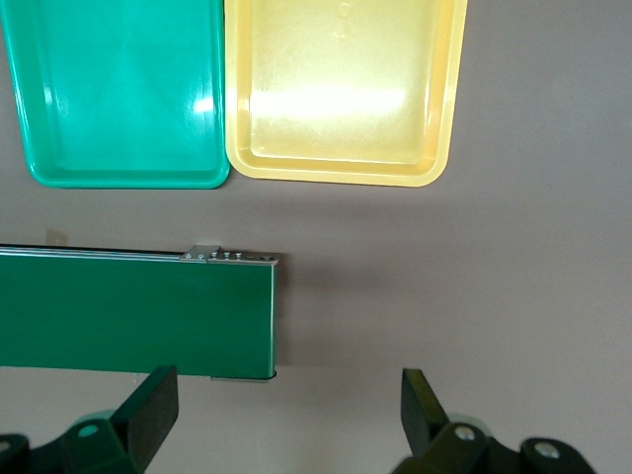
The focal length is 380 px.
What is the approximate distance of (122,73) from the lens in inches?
18.23

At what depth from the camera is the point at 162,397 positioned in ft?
0.443

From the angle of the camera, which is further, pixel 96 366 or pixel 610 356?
pixel 610 356

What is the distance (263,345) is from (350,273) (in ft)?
0.483

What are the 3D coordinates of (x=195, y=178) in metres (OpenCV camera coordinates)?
(-0.154, -0.075, 0.475)

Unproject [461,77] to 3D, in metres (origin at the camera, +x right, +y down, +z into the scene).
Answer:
(0.172, -0.194, 0.456)

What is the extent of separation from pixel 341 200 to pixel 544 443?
16.23 inches

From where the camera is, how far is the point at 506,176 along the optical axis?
1.585 ft

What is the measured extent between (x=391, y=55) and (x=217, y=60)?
0.204 meters

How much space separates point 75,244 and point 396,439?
0.545m

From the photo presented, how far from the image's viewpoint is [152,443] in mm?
127

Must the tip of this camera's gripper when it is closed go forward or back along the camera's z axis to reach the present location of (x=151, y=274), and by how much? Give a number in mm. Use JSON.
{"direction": "forward", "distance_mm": 287}

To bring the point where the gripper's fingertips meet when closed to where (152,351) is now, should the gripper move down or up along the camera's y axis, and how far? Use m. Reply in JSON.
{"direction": "down", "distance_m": 0.080}

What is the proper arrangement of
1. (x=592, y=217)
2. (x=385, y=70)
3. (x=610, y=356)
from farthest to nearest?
(x=610, y=356)
(x=592, y=217)
(x=385, y=70)

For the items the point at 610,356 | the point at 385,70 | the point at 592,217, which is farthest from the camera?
the point at 610,356

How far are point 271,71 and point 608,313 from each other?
555 mm

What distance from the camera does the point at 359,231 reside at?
504 mm

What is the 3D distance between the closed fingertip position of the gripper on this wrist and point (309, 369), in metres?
0.412

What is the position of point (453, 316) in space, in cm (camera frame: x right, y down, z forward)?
(18.8, 10.8, 53.0)

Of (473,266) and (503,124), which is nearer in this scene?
(503,124)

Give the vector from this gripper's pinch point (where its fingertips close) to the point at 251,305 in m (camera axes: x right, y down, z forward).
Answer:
(-0.070, 0.021, 0.297)

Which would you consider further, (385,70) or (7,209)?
(7,209)

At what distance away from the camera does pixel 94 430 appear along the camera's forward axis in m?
0.106

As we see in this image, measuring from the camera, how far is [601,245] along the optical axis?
50.2cm

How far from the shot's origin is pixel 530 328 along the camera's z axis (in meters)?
0.532

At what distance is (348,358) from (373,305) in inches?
3.52

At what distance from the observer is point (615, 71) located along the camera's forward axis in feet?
1.480
